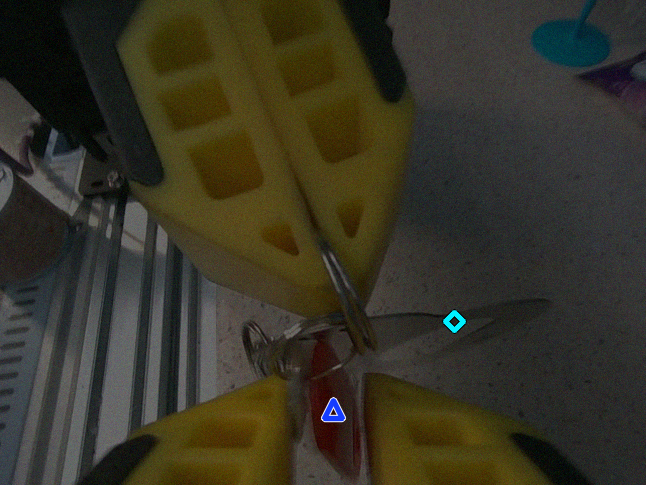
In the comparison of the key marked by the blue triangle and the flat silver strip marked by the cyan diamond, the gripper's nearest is the key.
